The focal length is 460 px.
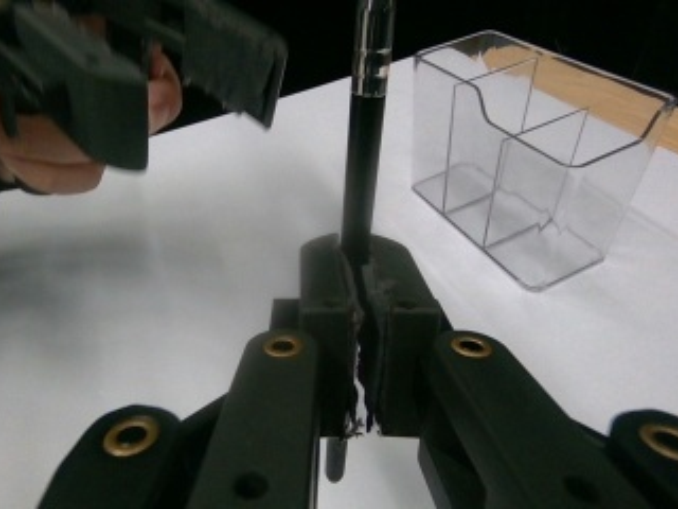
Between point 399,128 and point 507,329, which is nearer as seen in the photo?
point 507,329

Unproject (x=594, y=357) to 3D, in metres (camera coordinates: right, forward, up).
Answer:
(0.128, 0.241, -0.052)

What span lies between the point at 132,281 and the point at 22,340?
7.6 cm

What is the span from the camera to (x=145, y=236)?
0.338 meters

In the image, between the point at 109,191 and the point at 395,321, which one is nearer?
the point at 395,321

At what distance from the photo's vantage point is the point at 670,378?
23.1 centimetres

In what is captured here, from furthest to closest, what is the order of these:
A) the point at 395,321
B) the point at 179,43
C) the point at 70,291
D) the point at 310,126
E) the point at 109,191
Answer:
1. the point at 310,126
2. the point at 109,191
3. the point at 70,291
4. the point at 179,43
5. the point at 395,321

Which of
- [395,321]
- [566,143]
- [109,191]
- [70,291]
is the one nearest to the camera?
[395,321]

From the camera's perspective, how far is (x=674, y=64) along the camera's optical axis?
129.6 centimetres

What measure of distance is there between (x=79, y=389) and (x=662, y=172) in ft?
1.339

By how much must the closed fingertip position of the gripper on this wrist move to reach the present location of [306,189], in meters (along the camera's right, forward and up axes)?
(-0.027, 0.250, 0.057)

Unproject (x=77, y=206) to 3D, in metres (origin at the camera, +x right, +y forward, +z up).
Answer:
(-0.223, 0.376, 0.041)

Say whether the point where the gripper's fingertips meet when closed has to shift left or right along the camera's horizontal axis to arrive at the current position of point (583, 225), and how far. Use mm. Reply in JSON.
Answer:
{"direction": "right", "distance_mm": 126}

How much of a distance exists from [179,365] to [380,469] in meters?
0.123

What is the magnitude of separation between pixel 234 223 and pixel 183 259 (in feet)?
0.155

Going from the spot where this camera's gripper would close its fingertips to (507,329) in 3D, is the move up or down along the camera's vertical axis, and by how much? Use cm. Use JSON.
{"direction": "down", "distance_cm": 3.4}

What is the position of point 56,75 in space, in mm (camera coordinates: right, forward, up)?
(-63, 98, 40)

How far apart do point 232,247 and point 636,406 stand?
247mm

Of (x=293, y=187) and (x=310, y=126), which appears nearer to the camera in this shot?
(x=293, y=187)

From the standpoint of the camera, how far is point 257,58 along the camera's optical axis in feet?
0.414

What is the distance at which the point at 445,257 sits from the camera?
29.9 centimetres

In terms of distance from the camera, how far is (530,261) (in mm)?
264

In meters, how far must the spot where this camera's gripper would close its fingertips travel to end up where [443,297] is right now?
0.175

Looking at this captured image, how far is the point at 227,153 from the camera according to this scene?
1.359 ft

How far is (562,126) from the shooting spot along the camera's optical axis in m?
0.258

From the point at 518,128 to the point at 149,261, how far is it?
0.264 m

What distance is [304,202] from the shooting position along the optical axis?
0.352 m
